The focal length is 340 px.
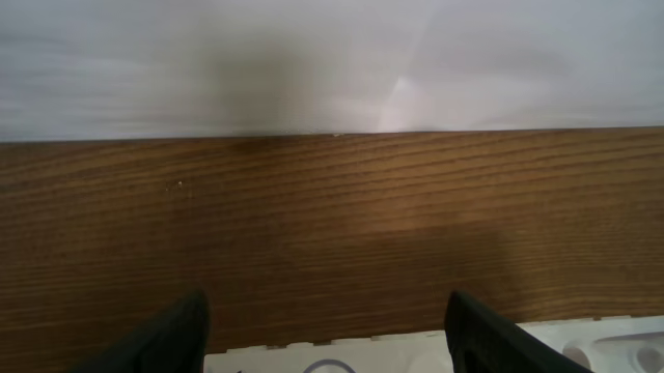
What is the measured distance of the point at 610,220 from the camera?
25.1 centimetres

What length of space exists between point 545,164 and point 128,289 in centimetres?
31.4

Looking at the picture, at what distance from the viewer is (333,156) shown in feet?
0.835

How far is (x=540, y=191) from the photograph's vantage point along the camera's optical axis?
25.6 centimetres

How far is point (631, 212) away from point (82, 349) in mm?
386

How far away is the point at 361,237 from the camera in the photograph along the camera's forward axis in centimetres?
23.0

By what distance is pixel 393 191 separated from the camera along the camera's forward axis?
247mm

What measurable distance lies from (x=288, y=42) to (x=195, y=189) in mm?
119

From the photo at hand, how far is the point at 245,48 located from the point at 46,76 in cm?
11.7

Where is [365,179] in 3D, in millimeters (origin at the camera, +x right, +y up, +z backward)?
(29, 6, -248)

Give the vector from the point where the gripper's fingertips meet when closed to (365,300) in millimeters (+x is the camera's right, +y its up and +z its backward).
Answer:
(25, -36, -116)

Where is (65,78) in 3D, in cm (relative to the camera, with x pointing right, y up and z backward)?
(-15.1, 6.4, -19.3)

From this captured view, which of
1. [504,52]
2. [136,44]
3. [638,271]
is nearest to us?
[136,44]

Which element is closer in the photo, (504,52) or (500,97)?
(504,52)

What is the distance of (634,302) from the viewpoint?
22.6 centimetres

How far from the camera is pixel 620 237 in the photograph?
24.5 centimetres

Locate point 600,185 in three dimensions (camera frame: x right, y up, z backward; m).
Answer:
(0.217, 0.001, -0.263)

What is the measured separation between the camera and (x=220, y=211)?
9.05 inches

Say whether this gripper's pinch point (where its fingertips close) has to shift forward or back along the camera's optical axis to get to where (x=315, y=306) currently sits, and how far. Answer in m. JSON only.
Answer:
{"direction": "forward", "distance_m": 0.112}

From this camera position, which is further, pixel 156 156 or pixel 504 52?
pixel 156 156

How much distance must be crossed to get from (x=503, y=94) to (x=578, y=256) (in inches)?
4.99

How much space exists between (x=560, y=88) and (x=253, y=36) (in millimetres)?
213

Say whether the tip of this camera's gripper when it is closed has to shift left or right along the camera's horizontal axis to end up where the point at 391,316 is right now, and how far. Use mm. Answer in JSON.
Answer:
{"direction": "right", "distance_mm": 41}

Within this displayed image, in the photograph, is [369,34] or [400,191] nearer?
[369,34]

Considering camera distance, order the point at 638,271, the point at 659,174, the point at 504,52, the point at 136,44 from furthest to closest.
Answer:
the point at 659,174 > the point at 638,271 > the point at 504,52 > the point at 136,44

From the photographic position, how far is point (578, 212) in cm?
25.1

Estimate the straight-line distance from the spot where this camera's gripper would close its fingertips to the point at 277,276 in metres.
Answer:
0.124
